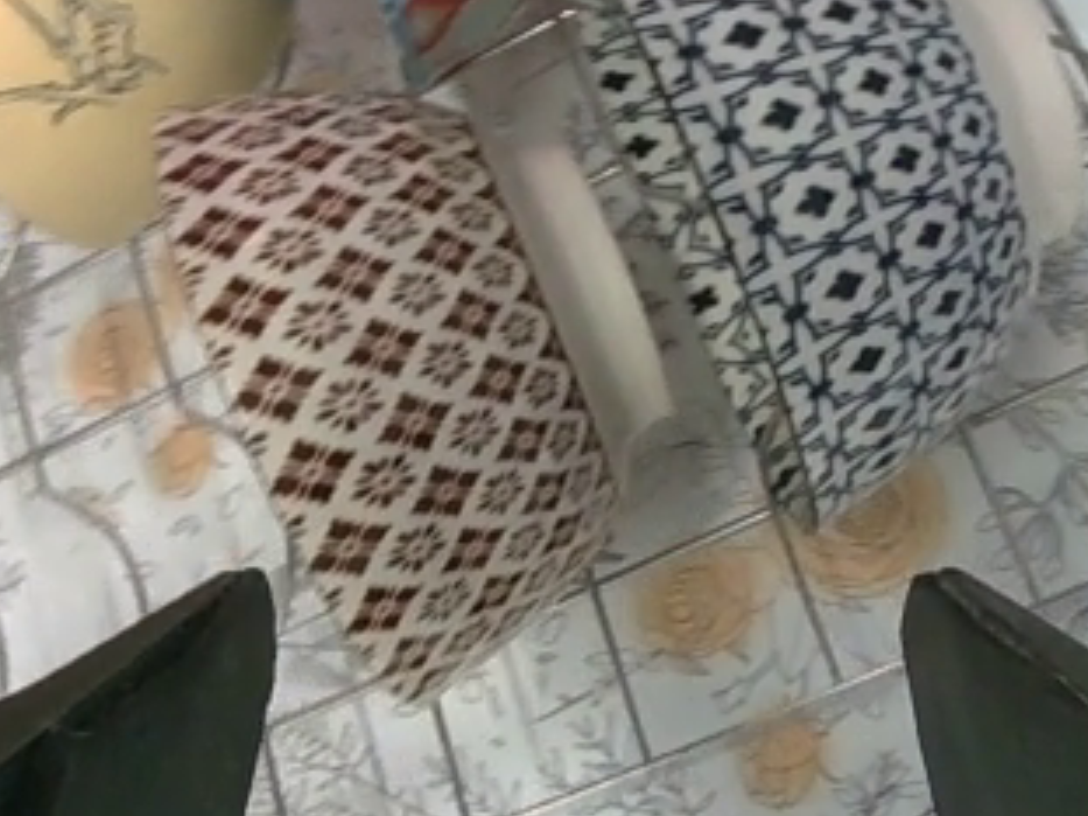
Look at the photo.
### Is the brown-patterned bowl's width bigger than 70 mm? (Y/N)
N

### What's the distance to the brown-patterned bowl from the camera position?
The depth is 197 mm.

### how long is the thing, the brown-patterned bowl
Around 94 mm long.

